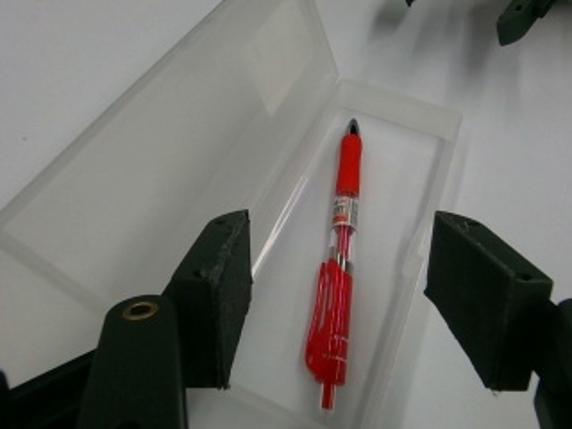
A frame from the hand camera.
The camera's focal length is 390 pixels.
Quick check: how far is the glossy red plastic pen at (336, 269) from the spot at pixel (345, 84)? Give it in millimetres. If something is missing from the image, reply 'n/a'.
131 mm.
